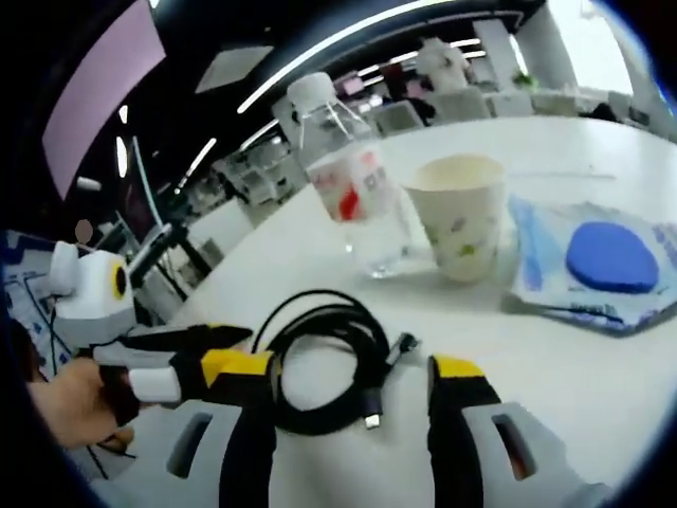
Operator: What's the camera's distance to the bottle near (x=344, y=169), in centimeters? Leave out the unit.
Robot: 14.1
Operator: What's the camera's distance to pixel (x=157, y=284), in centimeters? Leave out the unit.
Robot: 104.8
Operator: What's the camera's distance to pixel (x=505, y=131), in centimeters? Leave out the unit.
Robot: 42.2
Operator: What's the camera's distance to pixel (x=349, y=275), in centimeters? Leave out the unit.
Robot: 22.6
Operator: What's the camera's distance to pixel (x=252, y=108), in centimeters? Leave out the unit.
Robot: 392.0
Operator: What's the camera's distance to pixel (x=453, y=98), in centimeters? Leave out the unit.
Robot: 139.8
